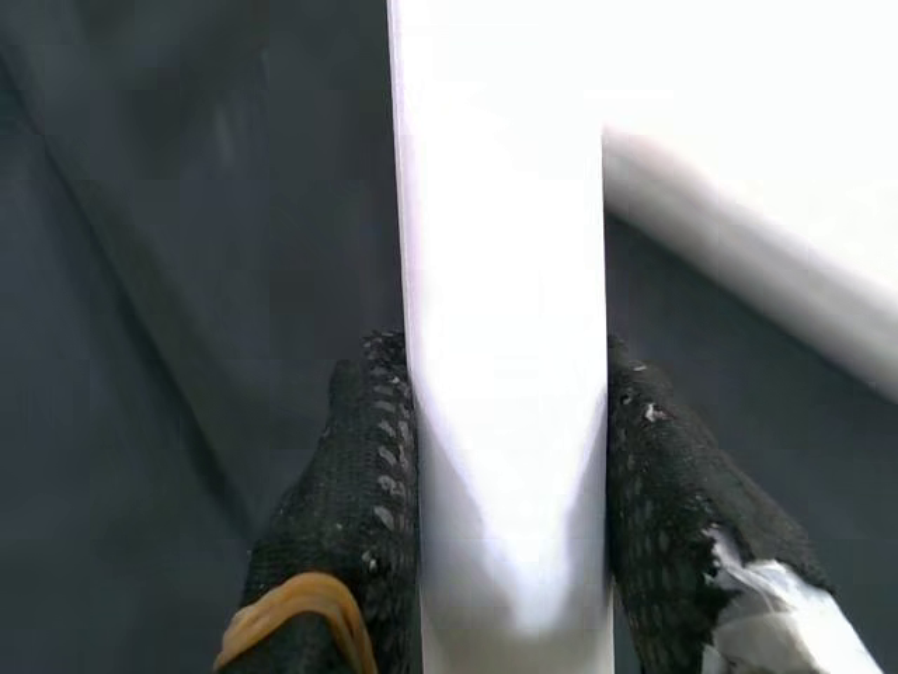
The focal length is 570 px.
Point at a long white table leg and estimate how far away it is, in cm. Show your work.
Position in the image: (497, 111)
Edge pixels: (407, 338), (604, 334)
Span in pixels = sqrt((604 - 407)^2 + (338 - 334)^2) = 197 px
Actual span ≈ 2.7 cm
Depth = focal length * actual span / span in pixels = 570 * 2.7 / 197 = 7.8 cm
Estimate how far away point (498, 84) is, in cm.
7.3
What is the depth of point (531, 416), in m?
0.072
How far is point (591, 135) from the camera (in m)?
0.077
